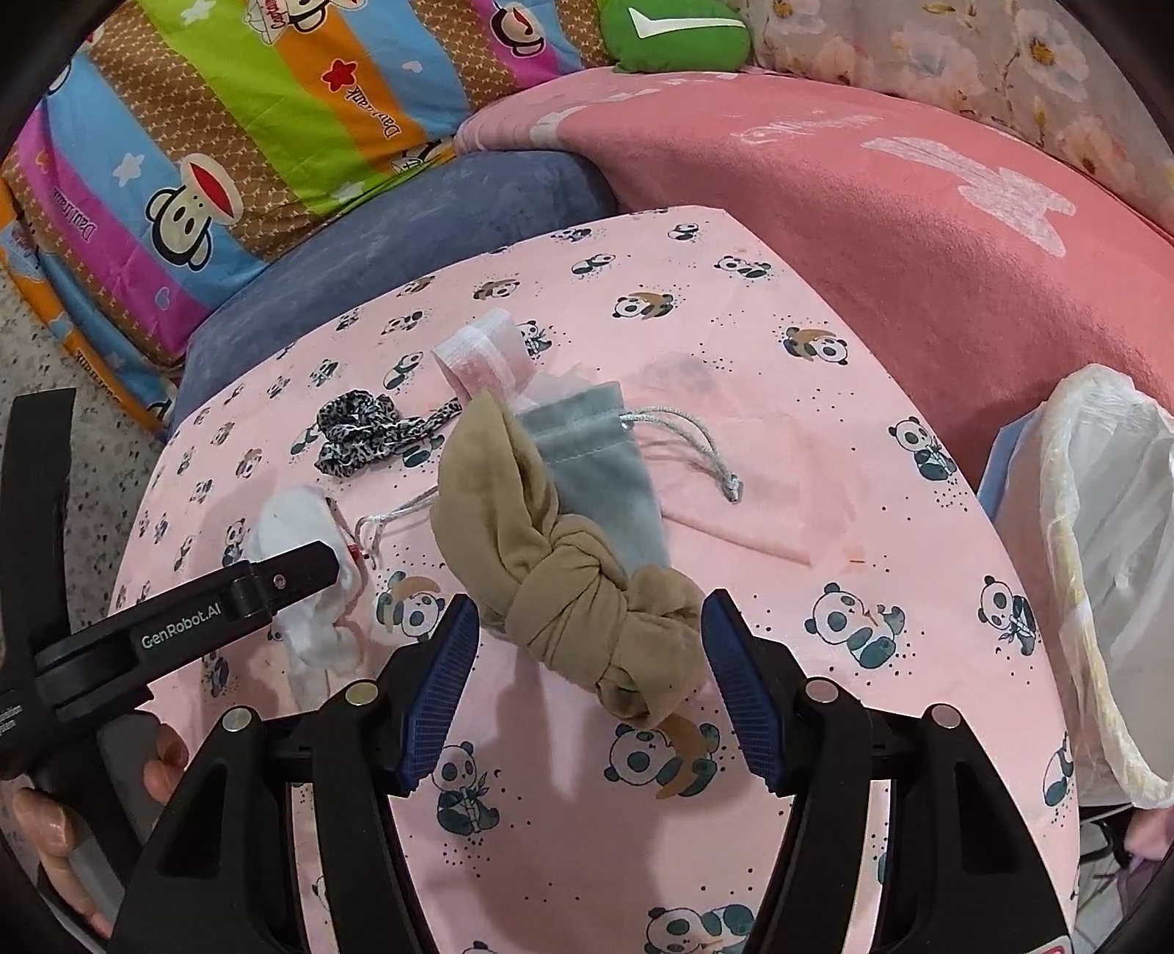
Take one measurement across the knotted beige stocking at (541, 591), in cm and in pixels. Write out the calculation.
Actual size ≈ 4.0 cm
Opposite edges: (502, 633), (601, 528)
Apparent size = √((601 − 502)² + (633 − 528)²) = 144 px
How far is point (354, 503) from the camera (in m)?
0.211
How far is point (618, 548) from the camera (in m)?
0.161
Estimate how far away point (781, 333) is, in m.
0.210
